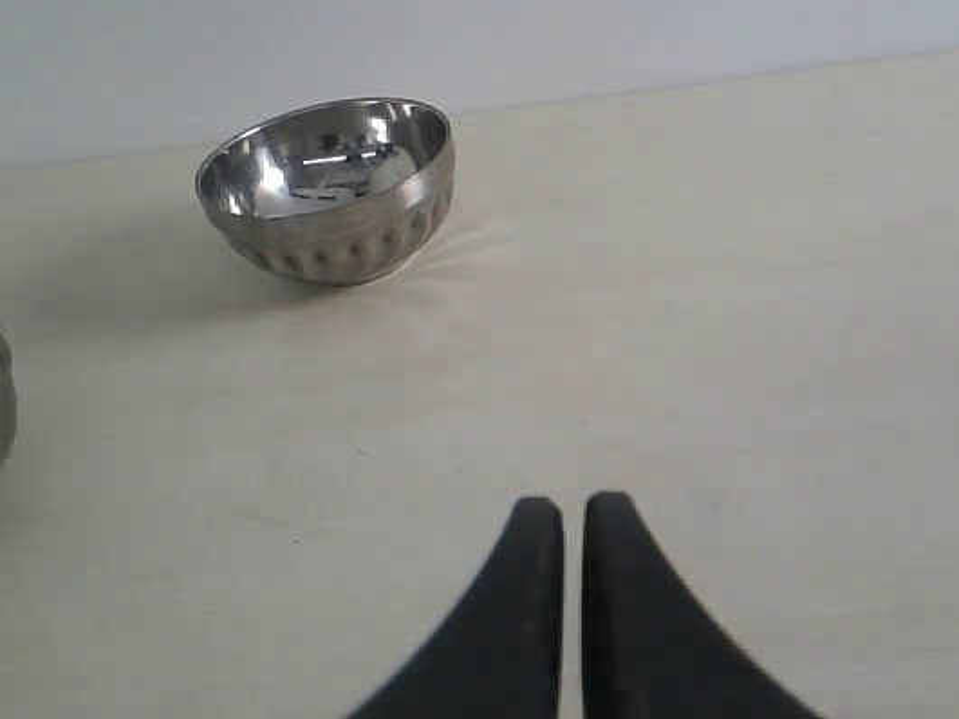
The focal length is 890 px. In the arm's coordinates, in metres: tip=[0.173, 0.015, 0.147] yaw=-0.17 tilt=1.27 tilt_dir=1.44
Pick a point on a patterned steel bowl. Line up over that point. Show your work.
Patterned steel bowl: at (327, 190)
Where the gripper would land: below the picture
Gap right in the picture ~ -0.155 m
Gap up in the picture ~ 0.371 m
Picture right, in the arm's axes = (cos(yaw), sin(yaw)) = (cos(-0.17), sin(-0.17)) = (0.986, -0.169)
Picture up, in the arm's axes = (-sin(yaw), cos(yaw)) = (0.169, 0.986)
Move = gap right * picture right + gap up * picture up = -0.155 * (0.986, -0.169) + 0.371 * (0.169, 0.986) = (-0.090, 0.392) m
New position = tip + move = (0.173, 0.015) + (-0.090, 0.392) = (0.083, 0.407) m
Distance to move = sqrt((-0.090)**2 + 0.392**2) = 0.402 m
Already lined up (within 0.02 m)? 0.402 >= 0.02, so no
